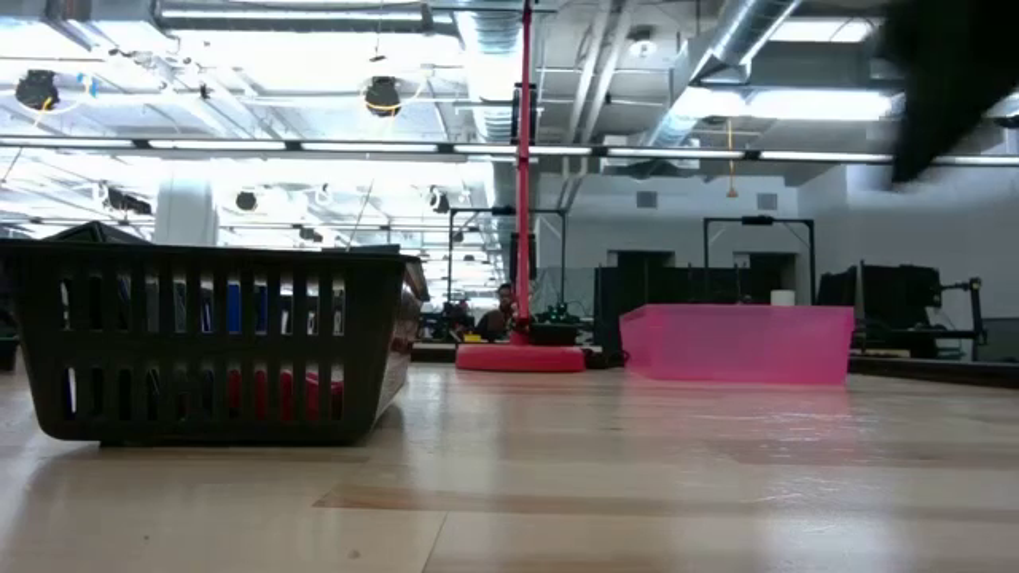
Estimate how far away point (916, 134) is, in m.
0.191
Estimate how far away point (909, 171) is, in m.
0.196
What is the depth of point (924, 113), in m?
0.188
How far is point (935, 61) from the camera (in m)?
0.182
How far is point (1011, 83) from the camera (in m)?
0.174
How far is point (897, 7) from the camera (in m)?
0.252
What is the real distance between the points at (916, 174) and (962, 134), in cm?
1.8
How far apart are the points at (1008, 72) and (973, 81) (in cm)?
0.9
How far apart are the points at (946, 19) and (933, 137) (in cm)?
3.9
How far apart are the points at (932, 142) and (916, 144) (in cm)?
0.5
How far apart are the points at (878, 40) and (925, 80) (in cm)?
7.7
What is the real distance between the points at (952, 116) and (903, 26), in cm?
7.5
